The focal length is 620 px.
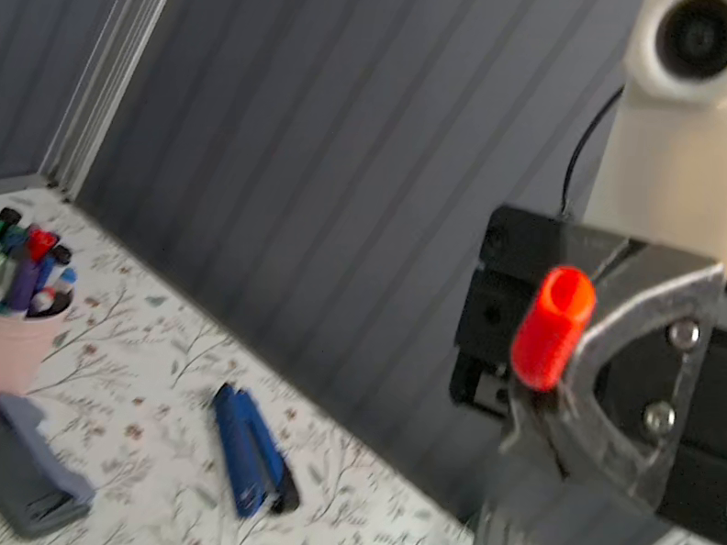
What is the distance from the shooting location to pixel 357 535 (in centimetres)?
69.4

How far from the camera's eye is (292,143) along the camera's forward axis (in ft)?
2.670

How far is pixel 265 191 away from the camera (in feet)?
2.762

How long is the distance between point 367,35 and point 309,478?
1.620 feet

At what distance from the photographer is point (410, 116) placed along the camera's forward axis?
2.477 feet

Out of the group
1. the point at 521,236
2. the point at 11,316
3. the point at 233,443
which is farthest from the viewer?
the point at 233,443

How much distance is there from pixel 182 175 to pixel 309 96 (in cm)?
21.3

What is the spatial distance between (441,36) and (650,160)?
0.597 meters

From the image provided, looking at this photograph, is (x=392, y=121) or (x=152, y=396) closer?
(x=152, y=396)

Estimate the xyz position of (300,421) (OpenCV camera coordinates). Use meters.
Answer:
(-0.072, 0.174, 0.787)

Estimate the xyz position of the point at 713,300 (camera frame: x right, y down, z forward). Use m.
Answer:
(0.091, 0.007, 0.150)

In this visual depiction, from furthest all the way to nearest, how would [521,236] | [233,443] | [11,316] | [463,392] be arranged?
[233,443] → [11,316] → [463,392] → [521,236]

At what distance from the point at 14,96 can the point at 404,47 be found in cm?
46.0

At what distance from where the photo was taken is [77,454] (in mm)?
590

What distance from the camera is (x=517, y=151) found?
724 millimetres

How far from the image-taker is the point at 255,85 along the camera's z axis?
0.812 metres

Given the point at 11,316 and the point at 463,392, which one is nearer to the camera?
the point at 463,392

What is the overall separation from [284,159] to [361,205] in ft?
0.383

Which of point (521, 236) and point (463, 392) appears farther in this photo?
point (463, 392)

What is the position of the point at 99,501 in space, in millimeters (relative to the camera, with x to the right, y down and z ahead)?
(-221, 183, 565)

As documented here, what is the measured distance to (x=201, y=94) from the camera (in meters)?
0.839

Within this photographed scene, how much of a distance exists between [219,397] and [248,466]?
9.5 centimetres

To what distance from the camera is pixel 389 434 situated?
87.3 cm
